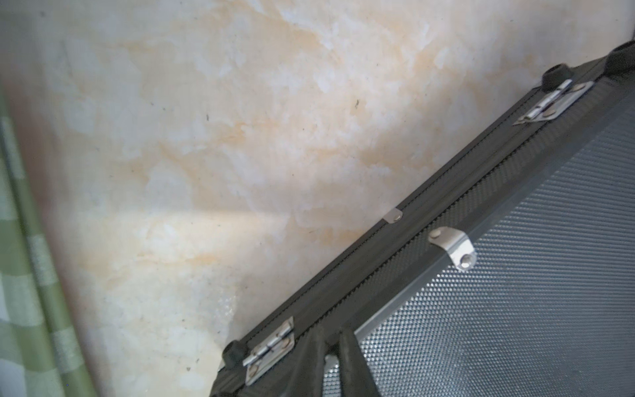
| distance from the surface at (176,91) to the surface at (237,319) (inches) | 5 |
| camera range to the surface at (527,285) (inches) | 4 |
| nearer of the surface at (237,319) and the surface at (498,338) | surface at (498,338) |
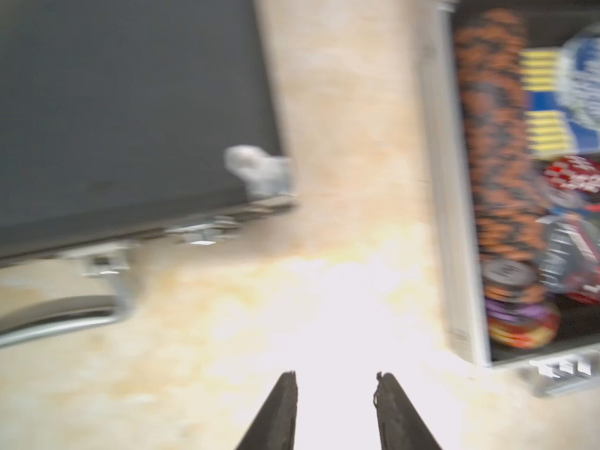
| distance from the surface at (293,81) to the surface at (97,175) (inches) | 5 |
| camera range to the surface at (403,342) (inches) | 6 |
| nearer of the surface at (97,175) and the surface at (293,81) | surface at (97,175) |
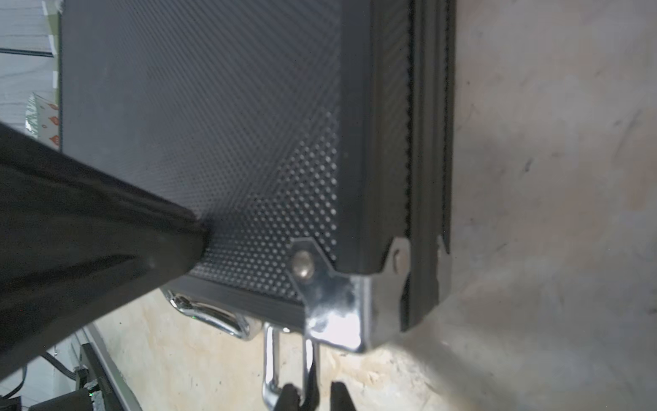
| distance from the surface at (555,149) to the surface at (230,202) (inches) | 4 |
| camera range to the surface at (555,149) (inches) | 3 |
| nearer of the surface at (6,194) and the surface at (543,396) | surface at (6,194) |
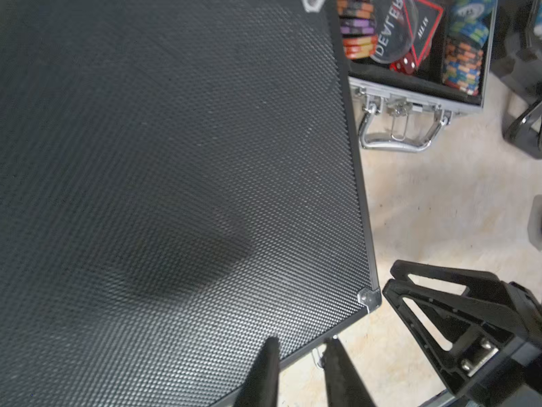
| distance from the surface at (105,137) to the surface at (331,158) (inches) | 4 |
| camera range to the surface at (115,178) (inches) | 4 |
| nearer of the surface at (425,221) and the surface at (105,137) | surface at (105,137) |
